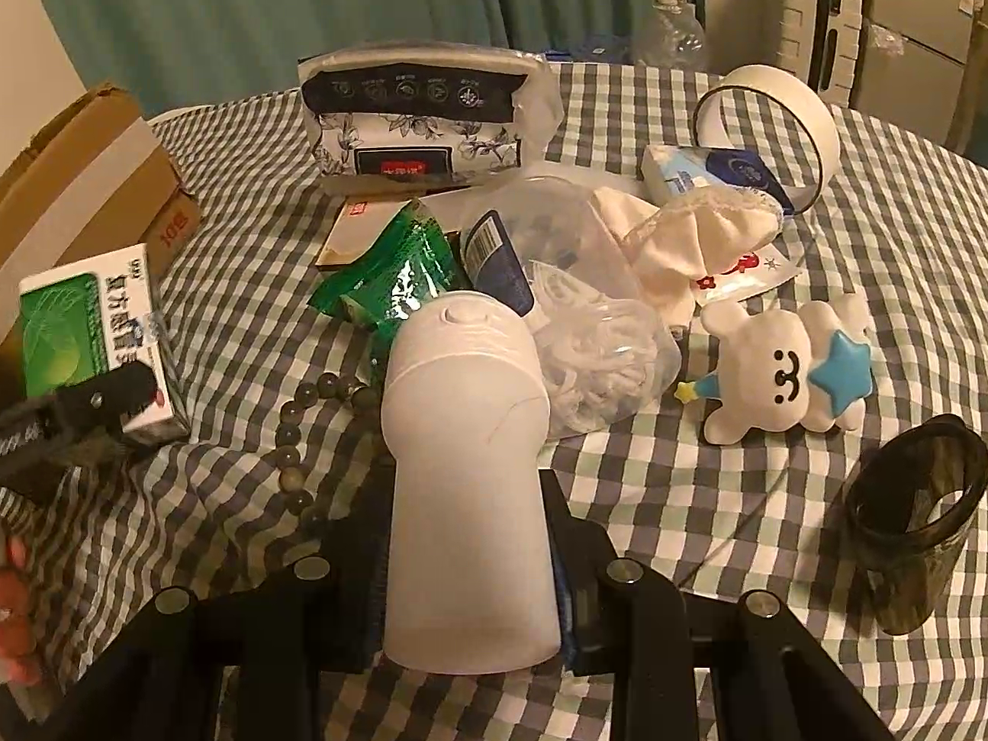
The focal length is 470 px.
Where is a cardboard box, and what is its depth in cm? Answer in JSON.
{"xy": [92, 185], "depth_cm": 22.5}
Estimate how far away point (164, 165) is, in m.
0.283
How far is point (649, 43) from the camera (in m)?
1.041
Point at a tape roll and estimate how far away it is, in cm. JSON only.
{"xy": [762, 78], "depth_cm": 15.9}
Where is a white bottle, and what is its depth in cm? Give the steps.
Pixel: (465, 399)
Opposite edges: (395, 483), (538, 482)
Size in the image = √((538 − 395)² + (483 − 482)²) = 143 px
Real size ≈ 3.1 cm
Distance = focal length × real size / size in the image = 470 × 3.1 / 143 = 10.2 cm
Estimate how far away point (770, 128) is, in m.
0.244
